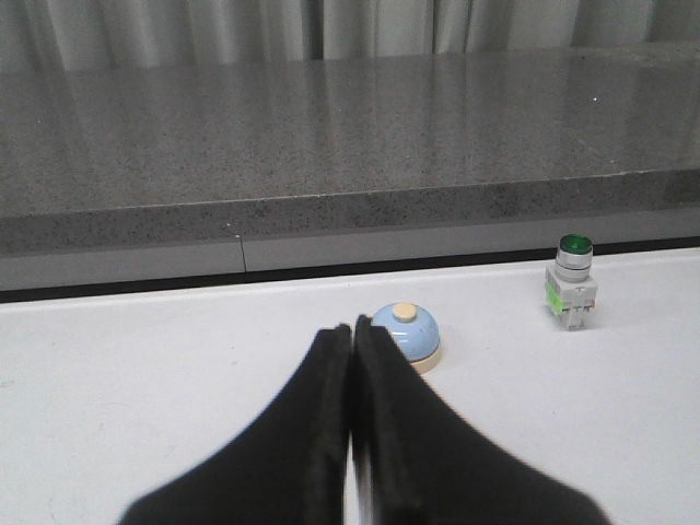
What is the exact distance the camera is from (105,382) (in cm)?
43.7

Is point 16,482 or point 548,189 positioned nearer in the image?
point 16,482

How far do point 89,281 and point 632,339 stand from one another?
508mm

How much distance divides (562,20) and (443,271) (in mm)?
792

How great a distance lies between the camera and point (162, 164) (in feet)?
1.932

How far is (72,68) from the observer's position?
3.445 feet

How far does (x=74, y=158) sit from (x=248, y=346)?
329mm

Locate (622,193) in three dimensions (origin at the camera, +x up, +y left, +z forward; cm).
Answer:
(4.4, -26.2, 52.2)

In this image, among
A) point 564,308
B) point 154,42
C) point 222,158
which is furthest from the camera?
point 154,42

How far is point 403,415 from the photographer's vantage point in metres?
0.080

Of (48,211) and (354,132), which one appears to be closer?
(48,211)

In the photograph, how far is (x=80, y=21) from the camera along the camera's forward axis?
1017 mm

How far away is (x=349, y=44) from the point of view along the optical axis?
1.068 meters

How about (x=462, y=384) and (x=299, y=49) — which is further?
(x=299, y=49)

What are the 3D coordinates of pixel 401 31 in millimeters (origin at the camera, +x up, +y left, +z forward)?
(403, -99, 1049)

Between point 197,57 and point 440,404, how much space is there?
3.644ft

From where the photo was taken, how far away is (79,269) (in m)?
0.536

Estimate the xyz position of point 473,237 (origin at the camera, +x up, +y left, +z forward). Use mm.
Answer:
(0, -126, 552)

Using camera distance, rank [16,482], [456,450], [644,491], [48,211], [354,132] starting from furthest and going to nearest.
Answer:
[354,132]
[48,211]
[16,482]
[644,491]
[456,450]

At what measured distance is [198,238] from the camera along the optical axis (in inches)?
20.36

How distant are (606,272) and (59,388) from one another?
0.501 meters

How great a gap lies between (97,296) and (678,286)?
0.558m

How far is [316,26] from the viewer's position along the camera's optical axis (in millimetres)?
1055
